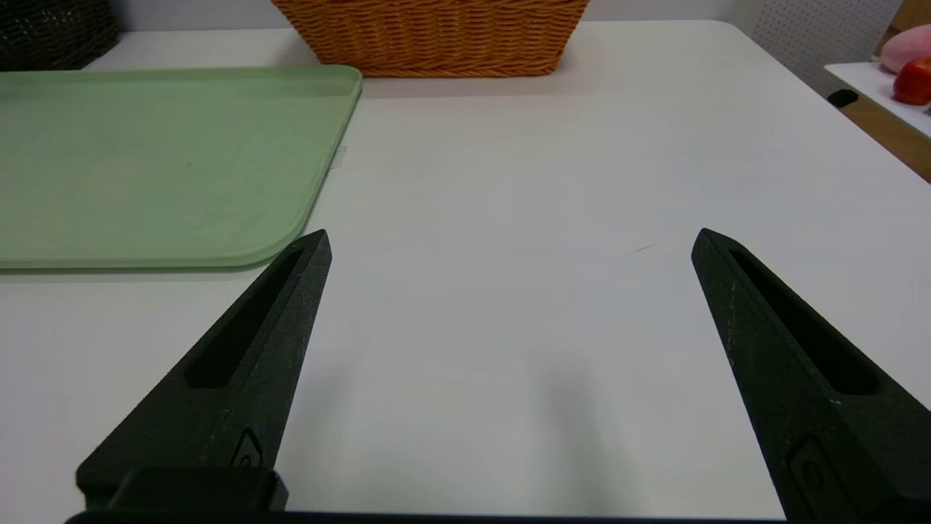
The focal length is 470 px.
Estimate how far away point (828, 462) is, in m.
0.07
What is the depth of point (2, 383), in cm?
20.9
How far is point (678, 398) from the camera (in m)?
0.20
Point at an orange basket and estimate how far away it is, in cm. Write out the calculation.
Pixel: (389, 37)
Opposite edges: (302, 38), (569, 38)
Size in pixels = 569 − 302 = 267 px
Physical size ≈ 23.4 cm
Depth = focal length × physical size / size in pixels = 470 × 23.4 / 267 = 41.2 cm
